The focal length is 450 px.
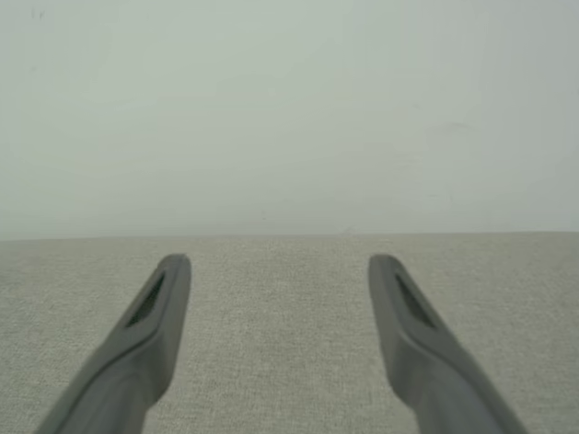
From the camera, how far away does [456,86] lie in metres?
0.589

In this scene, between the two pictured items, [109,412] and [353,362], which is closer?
[109,412]

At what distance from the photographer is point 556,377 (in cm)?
29.4

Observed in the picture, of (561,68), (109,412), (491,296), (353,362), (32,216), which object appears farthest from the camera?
(32,216)

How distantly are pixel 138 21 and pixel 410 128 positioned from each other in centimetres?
38.4

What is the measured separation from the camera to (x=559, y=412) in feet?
0.883

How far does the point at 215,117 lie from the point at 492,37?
0.366 m

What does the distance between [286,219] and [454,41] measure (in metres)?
0.326

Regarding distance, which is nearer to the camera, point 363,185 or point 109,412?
point 109,412

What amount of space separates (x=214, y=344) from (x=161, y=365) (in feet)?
0.855

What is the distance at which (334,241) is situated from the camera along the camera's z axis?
48.6 cm

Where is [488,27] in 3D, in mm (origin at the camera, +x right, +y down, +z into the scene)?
(239, -230, 557)

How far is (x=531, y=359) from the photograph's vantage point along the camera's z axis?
0.308 meters

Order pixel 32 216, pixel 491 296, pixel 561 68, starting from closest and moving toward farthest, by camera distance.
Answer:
1. pixel 491 296
2. pixel 561 68
3. pixel 32 216

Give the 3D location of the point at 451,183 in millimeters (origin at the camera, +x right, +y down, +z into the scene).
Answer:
(228, -48, 646)

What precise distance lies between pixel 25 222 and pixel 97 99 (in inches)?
10.62

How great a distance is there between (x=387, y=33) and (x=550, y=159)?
0.920ft

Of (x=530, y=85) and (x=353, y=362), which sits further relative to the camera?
(x=530, y=85)

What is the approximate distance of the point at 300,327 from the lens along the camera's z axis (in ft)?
1.136

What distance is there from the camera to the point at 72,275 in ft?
1.455

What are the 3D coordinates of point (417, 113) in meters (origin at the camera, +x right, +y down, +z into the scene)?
(0.169, -0.137, 0.608)

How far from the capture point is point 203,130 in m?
0.642

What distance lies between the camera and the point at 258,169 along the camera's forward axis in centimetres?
66.0
